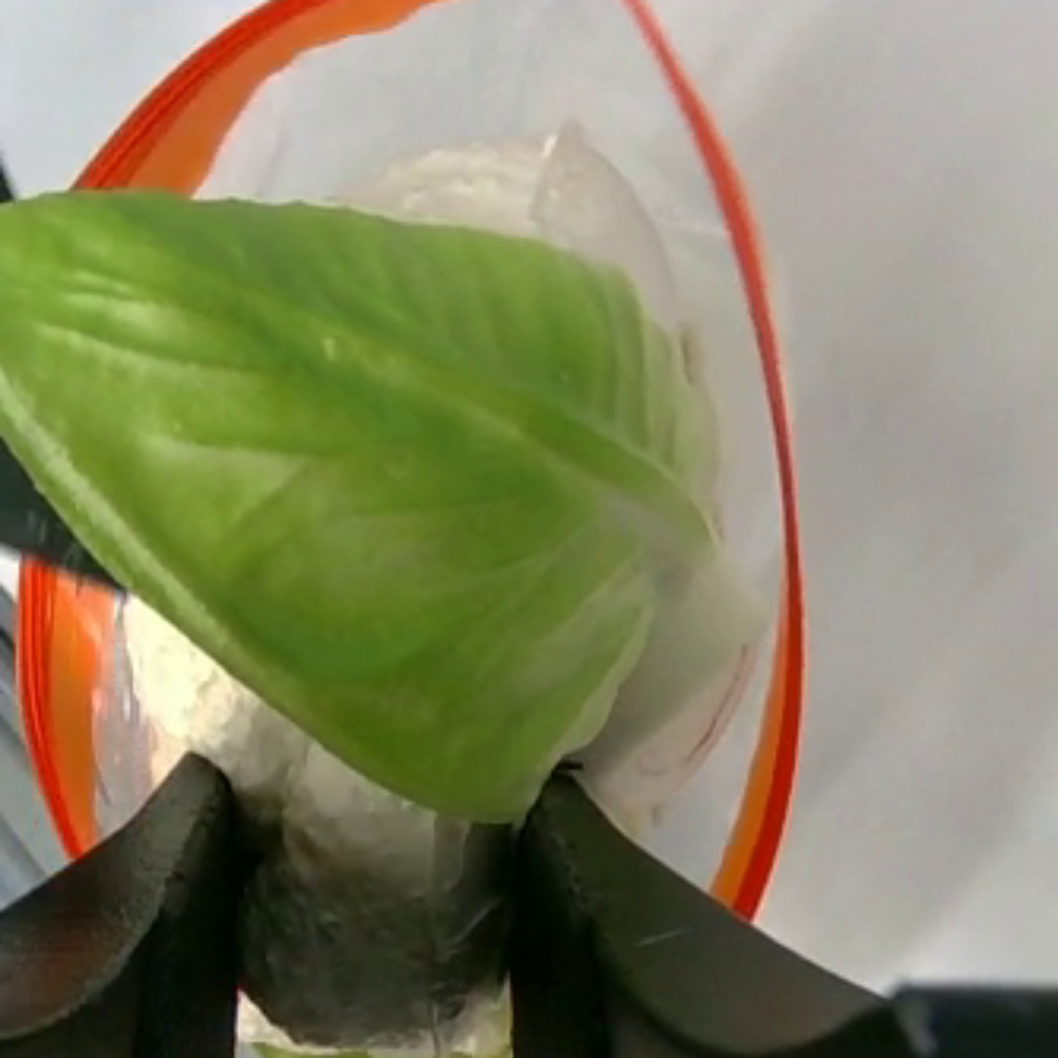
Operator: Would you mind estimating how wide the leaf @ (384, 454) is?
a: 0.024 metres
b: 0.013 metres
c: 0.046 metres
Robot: c
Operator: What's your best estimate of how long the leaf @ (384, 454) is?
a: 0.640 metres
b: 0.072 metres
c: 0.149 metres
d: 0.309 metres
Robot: b
